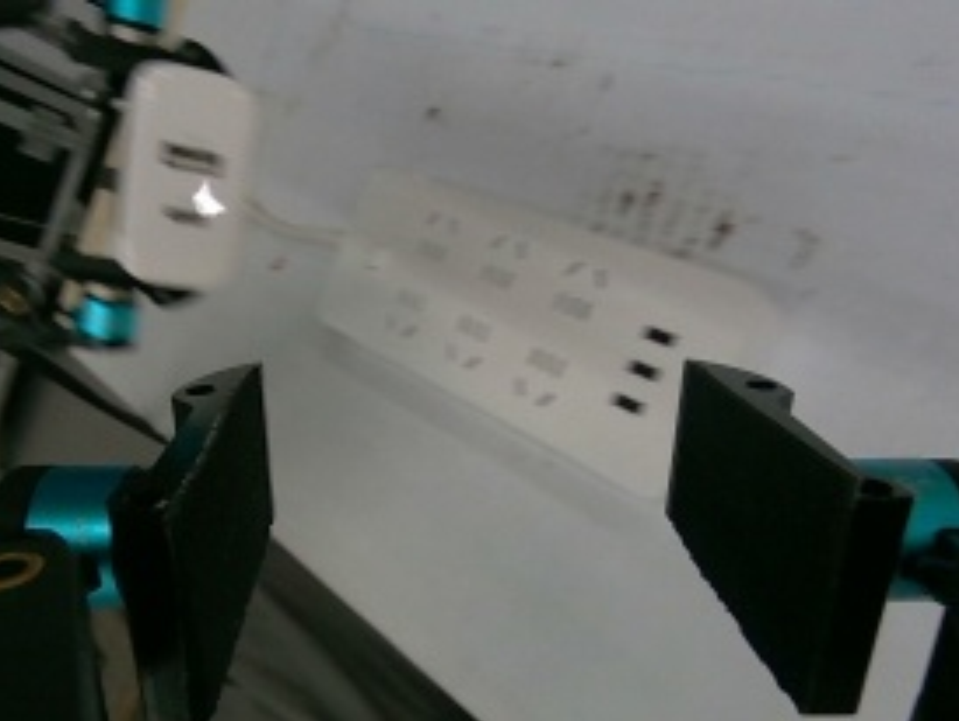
Question: Does the white charger block located at (190, 110) measure wider than 1 cm across? Yes or no?
Answer: Yes

Question: Along whichever side is longest, how long is the white charger block located at (190, 110) (cm)?
Answer: 5.2 cm

Question: Estimate the camera's range to the power strip. [cm]
Answer: 32.5 cm

